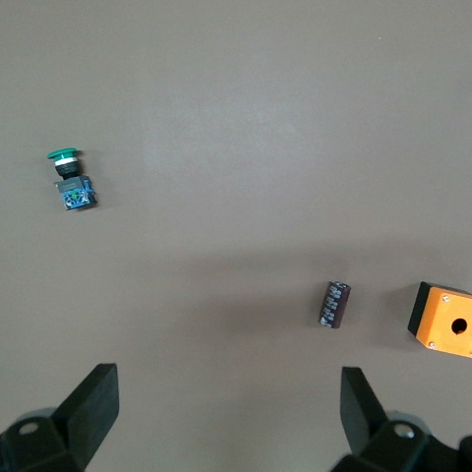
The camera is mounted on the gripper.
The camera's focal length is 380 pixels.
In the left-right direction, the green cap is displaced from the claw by 23.8cm to the left.
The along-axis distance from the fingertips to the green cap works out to 35.4cm.
